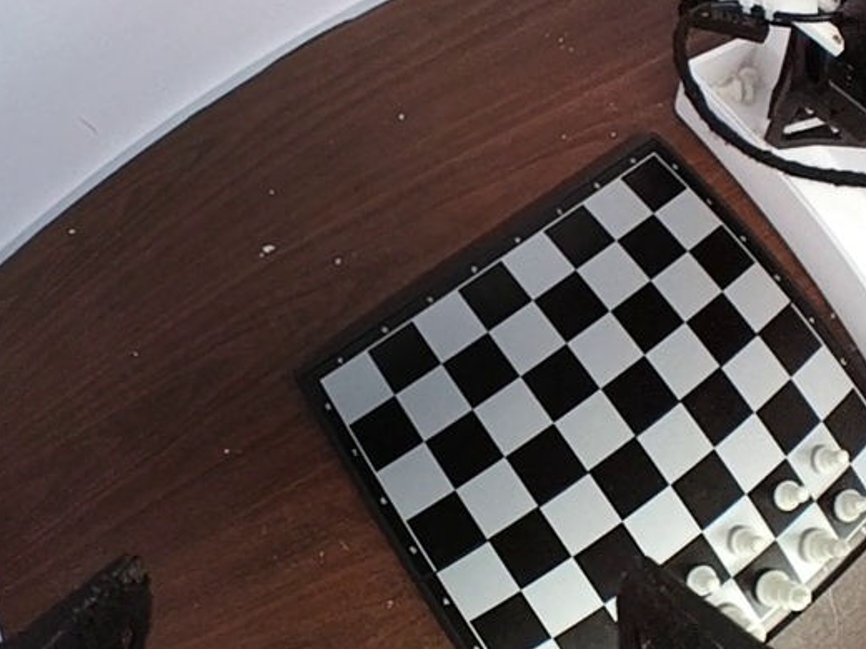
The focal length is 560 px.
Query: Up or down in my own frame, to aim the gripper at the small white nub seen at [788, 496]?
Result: Down
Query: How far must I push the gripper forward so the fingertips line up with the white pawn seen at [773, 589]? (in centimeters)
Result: 7 cm
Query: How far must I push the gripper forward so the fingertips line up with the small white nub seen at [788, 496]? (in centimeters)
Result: 11 cm
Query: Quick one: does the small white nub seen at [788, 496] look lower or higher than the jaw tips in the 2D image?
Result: Higher
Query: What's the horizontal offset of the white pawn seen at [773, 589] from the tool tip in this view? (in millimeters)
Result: 200 mm to the right
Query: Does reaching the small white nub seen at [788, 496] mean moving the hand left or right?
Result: Right
